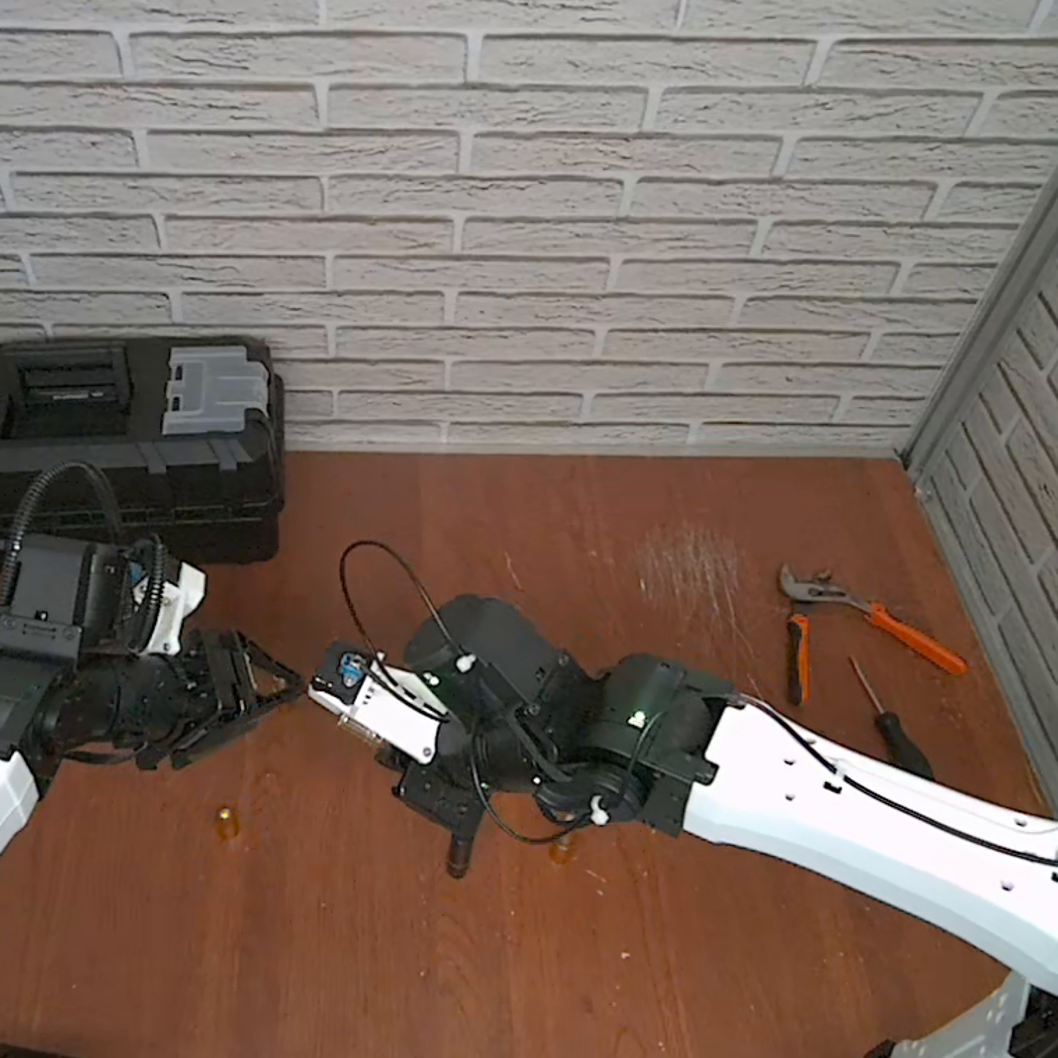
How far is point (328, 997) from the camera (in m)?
0.83
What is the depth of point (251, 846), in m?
0.92
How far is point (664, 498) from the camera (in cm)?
118.7
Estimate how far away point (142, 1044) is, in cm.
81.7
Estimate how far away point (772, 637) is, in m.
1.07
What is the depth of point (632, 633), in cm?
107.5
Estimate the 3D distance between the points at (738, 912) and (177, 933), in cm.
48.9
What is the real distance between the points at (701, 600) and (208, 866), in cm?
58.5
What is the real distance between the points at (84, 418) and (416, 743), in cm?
56.6
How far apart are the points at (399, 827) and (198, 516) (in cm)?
36.5
